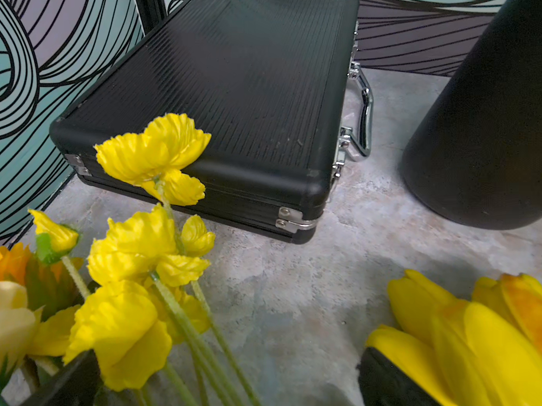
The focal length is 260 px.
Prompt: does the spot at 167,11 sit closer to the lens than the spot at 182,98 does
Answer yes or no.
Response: no

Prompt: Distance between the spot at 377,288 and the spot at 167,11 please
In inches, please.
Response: 18.1 inches

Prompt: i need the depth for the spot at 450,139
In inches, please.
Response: 8.1 inches

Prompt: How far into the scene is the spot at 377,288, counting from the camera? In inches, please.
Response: 7.8 inches

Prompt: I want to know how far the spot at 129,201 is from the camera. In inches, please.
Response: 9.0 inches

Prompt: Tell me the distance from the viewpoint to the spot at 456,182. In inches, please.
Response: 8.3 inches

